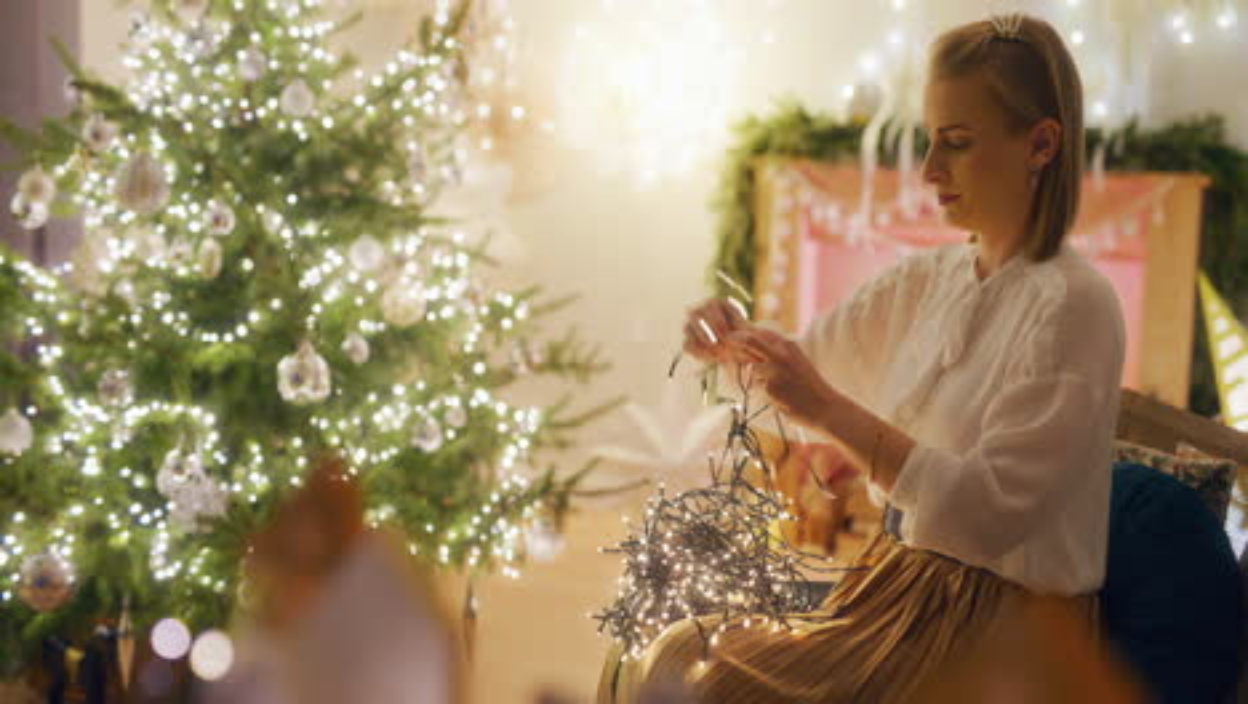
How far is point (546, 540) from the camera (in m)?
2.873
